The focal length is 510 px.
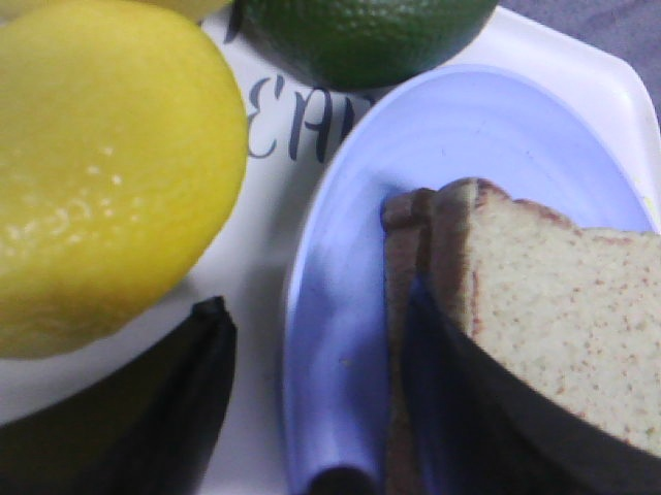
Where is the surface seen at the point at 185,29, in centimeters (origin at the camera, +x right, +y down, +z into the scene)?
(-3.0, -4.0, 10.3)

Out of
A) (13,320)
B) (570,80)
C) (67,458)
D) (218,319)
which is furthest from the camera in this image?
(570,80)

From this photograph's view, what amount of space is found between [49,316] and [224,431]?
0.071m

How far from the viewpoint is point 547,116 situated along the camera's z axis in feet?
0.734

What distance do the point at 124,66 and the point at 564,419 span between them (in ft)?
0.302

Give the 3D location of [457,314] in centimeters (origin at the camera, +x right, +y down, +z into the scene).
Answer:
(3.4, 2.4, 13.8)

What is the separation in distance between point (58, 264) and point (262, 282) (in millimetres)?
76

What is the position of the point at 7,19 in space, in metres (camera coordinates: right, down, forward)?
(-0.064, -0.041, 0.101)

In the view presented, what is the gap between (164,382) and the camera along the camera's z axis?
3.14 inches

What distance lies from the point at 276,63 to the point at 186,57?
0.080 m

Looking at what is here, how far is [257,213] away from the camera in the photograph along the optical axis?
0.160 meters

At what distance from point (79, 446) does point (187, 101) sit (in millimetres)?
61

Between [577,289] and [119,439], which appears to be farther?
[577,289]

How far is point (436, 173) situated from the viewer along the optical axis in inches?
7.89

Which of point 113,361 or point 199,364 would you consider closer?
point 199,364

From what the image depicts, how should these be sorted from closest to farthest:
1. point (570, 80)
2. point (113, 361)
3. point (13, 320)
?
point (13, 320) < point (113, 361) < point (570, 80)

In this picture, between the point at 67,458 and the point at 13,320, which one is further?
the point at 13,320

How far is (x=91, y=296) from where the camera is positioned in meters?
0.089

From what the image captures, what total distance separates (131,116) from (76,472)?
5.8 cm

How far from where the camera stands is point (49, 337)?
89mm

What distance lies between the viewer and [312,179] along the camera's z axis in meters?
0.174

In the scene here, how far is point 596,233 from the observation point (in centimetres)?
16.3

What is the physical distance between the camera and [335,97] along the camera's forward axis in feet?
0.616
